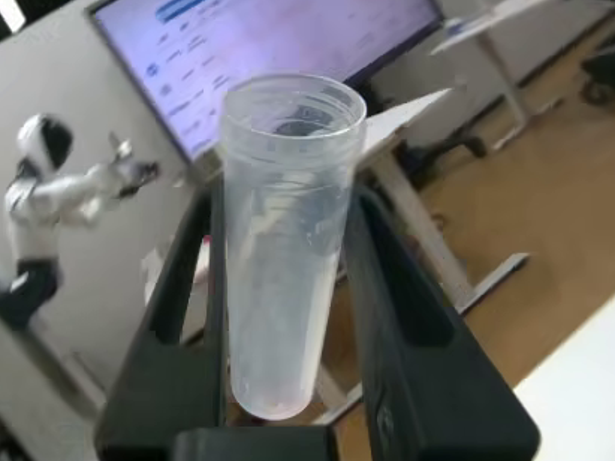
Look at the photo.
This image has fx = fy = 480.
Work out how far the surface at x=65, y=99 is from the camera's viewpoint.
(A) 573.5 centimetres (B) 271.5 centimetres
(B)

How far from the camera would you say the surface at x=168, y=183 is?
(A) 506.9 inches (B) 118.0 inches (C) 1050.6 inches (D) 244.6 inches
(B)

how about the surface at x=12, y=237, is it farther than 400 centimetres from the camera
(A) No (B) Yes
(A)

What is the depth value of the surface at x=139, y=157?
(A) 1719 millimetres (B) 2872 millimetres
(B)

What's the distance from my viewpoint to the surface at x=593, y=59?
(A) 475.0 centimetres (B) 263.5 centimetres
(B)

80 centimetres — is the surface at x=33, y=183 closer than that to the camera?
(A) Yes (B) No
(B)

